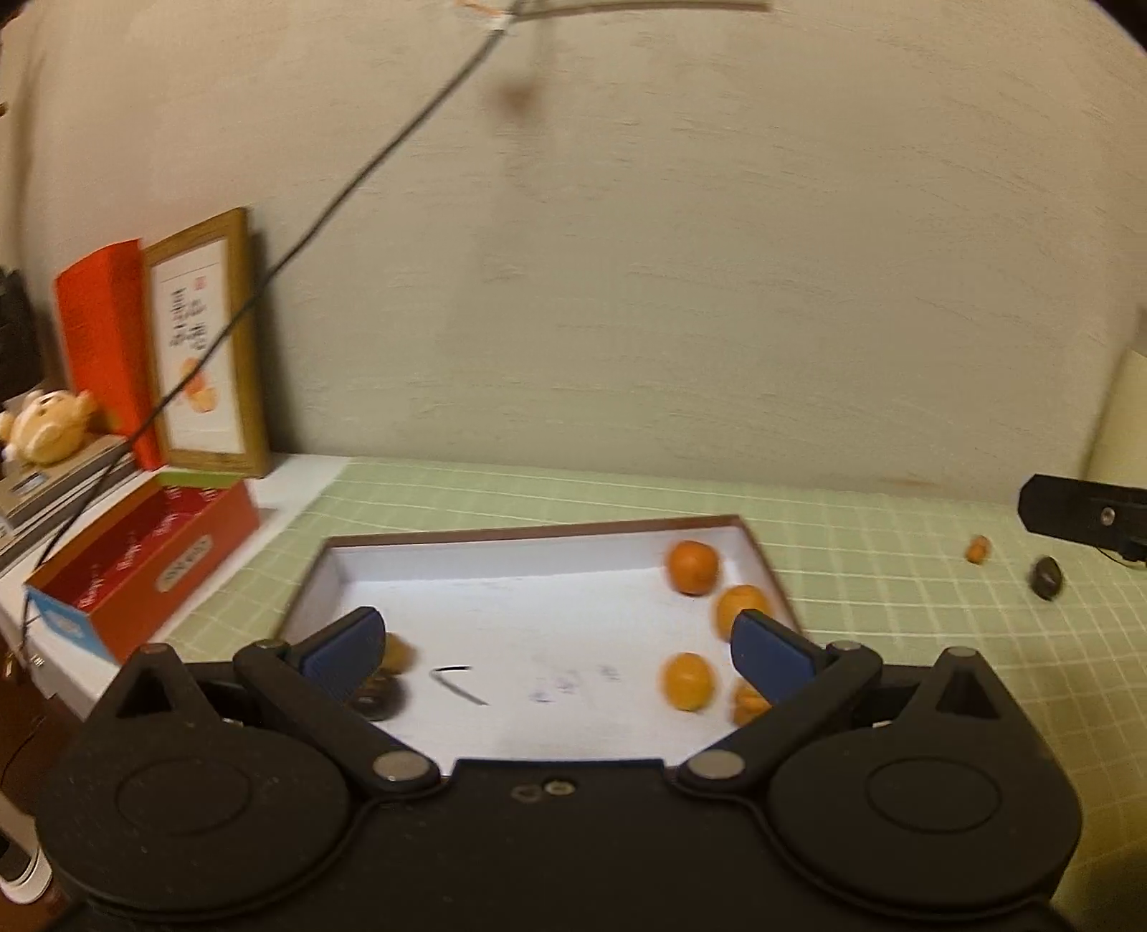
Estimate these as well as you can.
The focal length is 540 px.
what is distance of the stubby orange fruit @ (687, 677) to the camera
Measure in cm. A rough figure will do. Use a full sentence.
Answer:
The range from the camera to the stubby orange fruit @ (687, 677) is 29 cm.
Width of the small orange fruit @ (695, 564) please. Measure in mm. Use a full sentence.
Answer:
Width-wise, the small orange fruit @ (695, 564) comes in at 38 mm.
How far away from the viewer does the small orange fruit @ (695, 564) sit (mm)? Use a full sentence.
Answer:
Measured from the camera, the small orange fruit @ (695, 564) is 370 mm away.
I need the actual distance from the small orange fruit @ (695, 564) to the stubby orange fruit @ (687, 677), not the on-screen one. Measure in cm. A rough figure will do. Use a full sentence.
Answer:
The stubby orange fruit @ (687, 677) lies at a distance from the small orange fruit @ (695, 564) of about 10 cm.
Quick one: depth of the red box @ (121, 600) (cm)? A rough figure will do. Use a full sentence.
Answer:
The red box @ (121, 600) has a depth from the camera of 32 cm.
